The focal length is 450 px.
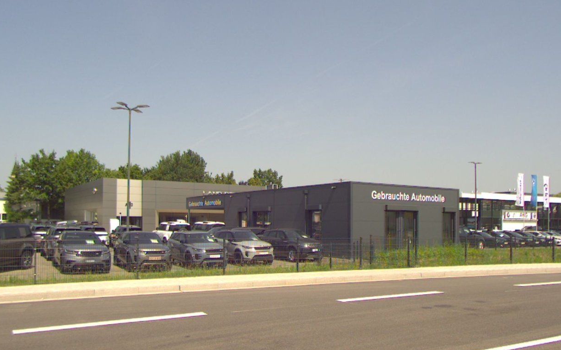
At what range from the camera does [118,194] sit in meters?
49.3

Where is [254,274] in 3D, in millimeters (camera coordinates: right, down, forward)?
(-732, 2662, 12391)

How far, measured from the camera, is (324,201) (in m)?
26.8

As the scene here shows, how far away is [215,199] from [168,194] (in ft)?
53.1

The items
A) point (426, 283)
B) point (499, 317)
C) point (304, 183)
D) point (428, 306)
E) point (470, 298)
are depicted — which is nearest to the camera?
point (499, 317)

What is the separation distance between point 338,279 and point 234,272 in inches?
116

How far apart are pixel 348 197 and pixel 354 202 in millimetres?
411

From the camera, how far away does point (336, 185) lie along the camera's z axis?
25994 millimetres

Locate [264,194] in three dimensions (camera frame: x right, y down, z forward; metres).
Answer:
(-1.11, 1.32, 31.32)

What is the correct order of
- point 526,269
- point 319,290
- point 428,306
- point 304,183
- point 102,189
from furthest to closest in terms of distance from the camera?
point 102,189
point 304,183
point 526,269
point 319,290
point 428,306

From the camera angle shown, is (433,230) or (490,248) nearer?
(433,230)

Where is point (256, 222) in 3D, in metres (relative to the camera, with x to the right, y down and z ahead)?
(-1.84, 3.48, 34.28)

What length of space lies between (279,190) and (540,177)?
42.0 metres

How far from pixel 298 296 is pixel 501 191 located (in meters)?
74.9

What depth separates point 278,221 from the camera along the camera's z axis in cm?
3026

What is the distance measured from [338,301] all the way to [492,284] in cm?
524

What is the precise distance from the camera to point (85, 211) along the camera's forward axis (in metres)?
55.1

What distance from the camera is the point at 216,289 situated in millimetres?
10009

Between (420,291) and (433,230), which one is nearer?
(420,291)

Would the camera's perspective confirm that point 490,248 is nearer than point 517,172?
Yes

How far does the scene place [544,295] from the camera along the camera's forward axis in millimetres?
9700

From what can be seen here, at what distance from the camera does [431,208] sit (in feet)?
96.4

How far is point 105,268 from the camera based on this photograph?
3.68 m
